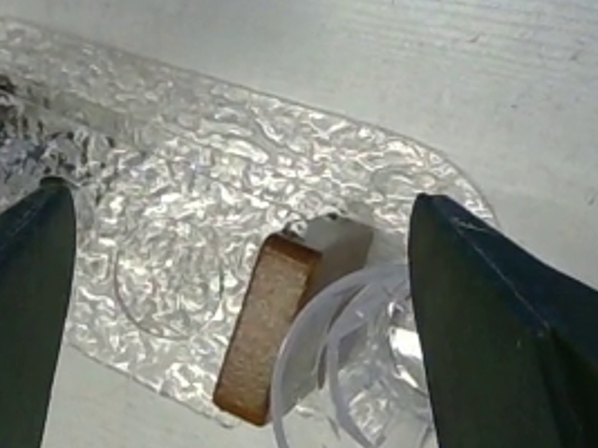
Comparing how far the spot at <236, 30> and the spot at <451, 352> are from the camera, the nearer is the spot at <451, 352>.
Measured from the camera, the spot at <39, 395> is 5 inches away.
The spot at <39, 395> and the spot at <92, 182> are 10 inches apart.
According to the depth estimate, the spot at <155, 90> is 15 inches from the camera.
